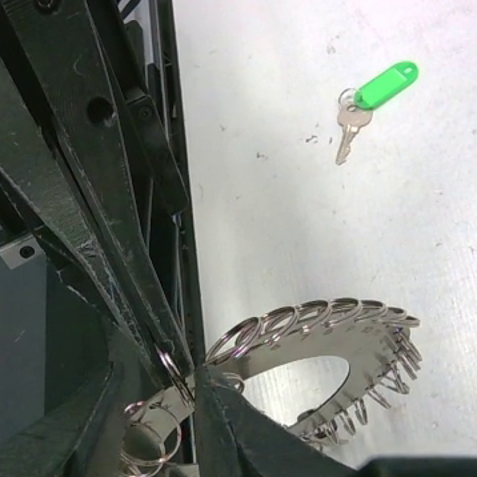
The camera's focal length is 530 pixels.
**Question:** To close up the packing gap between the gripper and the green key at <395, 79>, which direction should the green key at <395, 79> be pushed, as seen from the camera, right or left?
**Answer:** left

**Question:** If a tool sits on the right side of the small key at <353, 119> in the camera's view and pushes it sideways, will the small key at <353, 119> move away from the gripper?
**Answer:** no

